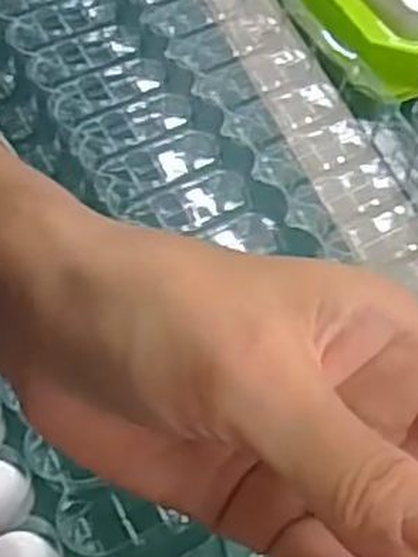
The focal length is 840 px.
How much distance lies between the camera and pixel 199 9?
490 mm

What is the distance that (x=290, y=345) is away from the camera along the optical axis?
16.1 centimetres

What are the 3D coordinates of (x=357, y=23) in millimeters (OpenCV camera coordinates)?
(85, -146, 469)

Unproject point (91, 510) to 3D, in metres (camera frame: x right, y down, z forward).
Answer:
(-0.046, 0.092, 0.345)

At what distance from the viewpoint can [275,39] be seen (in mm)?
478

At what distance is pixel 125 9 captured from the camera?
49.5 centimetres

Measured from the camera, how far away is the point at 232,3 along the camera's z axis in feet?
1.640

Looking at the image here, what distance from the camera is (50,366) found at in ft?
0.640

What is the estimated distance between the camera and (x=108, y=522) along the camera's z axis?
345mm

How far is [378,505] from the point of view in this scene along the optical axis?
0.155m

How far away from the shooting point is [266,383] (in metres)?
0.159

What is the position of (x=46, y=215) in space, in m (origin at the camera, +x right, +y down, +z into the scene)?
(-0.039, -0.015, 0.205)
